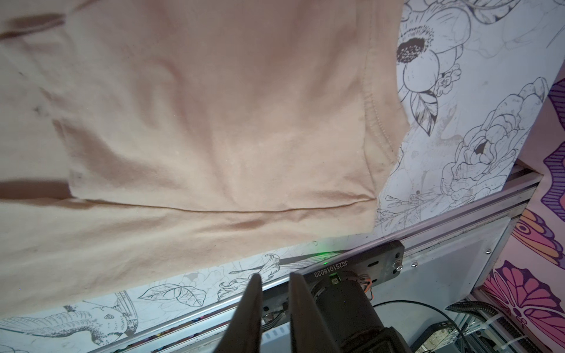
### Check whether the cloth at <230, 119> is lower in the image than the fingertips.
No.

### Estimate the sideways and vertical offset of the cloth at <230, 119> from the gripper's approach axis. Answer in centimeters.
3.4 cm to the left and 5.7 cm up.

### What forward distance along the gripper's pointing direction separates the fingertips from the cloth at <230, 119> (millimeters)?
77 mm.

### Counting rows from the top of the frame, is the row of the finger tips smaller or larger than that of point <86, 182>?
Larger.

